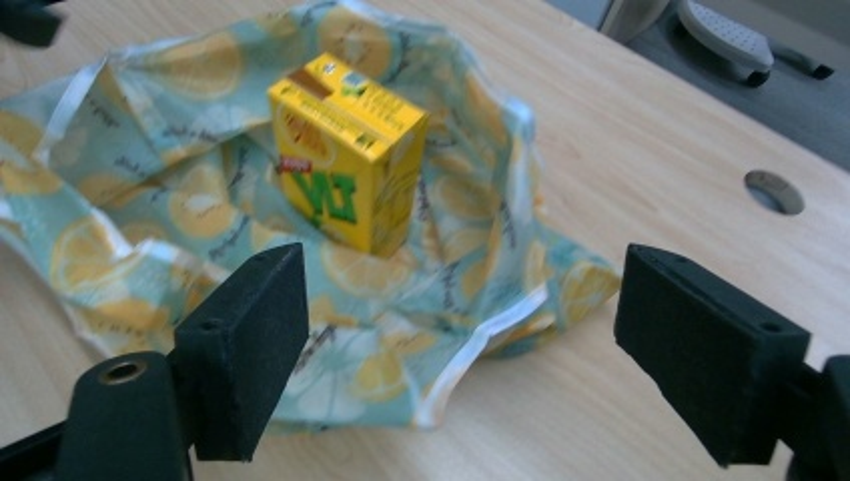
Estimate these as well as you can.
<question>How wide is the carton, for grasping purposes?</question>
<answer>~0.079 metres</answer>
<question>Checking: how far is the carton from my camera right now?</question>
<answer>~0.186 metres</answer>
